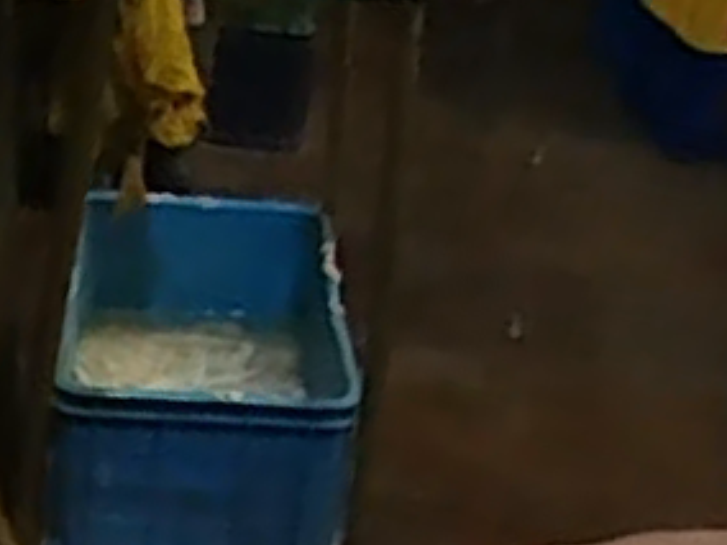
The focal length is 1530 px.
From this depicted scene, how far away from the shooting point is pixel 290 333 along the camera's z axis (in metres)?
2.07

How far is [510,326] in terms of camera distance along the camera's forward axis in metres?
2.60

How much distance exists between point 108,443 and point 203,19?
1196 mm

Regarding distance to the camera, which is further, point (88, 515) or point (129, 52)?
point (88, 515)

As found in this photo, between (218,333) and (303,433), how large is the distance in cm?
33.9

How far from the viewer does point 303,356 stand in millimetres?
2075

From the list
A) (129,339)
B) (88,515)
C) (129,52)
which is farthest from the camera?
(129,339)

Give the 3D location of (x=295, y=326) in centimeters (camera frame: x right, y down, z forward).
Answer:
(-9.2, 7.3, 208.0)

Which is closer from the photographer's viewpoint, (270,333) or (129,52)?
(129,52)

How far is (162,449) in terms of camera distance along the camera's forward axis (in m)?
1.73

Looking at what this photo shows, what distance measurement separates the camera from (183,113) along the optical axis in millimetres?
1692

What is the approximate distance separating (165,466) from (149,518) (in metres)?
0.07

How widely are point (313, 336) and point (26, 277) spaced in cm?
41.8

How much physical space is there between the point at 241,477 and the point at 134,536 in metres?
0.14

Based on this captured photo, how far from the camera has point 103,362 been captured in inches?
79.78

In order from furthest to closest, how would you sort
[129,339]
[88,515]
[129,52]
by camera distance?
[129,339] → [88,515] → [129,52]

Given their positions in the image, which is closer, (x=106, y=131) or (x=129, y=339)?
(x=106, y=131)

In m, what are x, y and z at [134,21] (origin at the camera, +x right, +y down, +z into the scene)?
(-0.236, -0.259, 1.562)

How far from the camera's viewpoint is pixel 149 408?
170.4cm

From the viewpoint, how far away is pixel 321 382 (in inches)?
81.84

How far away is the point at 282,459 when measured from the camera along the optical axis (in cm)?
176.3

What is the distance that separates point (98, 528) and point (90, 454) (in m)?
0.10

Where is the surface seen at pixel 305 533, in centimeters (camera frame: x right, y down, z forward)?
(-7.0, 31.3, 185.3)
